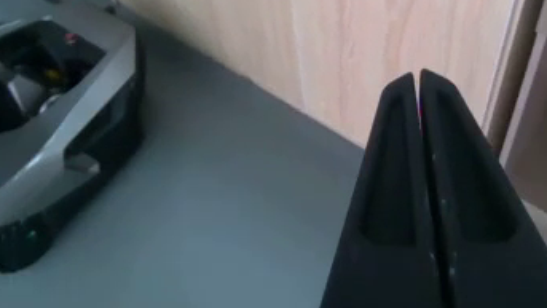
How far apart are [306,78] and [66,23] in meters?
0.564

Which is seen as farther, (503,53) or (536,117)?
(536,117)

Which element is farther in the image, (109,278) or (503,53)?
(109,278)

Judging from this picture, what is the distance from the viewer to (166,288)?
1094 millimetres

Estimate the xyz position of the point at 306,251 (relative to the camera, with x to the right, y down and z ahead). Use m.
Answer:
(0.072, 0.198, 1.095)

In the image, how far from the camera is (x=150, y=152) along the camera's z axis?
4.222 feet

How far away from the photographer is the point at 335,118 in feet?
3.897

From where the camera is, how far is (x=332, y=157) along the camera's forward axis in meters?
1.217

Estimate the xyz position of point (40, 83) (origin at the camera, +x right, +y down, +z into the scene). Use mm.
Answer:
(-496, -156, 1226)

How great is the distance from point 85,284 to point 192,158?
0.332m

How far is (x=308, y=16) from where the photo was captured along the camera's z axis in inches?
40.18

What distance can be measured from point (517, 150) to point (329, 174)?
16.30 inches

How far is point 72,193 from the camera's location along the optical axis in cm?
115.9

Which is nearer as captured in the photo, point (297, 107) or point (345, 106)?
point (345, 106)

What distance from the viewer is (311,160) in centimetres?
121.8

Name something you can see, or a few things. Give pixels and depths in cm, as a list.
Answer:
- grey floor [222, 214]: 117.0 cm

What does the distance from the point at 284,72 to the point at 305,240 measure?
380mm

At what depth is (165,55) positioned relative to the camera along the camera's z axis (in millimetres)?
1469
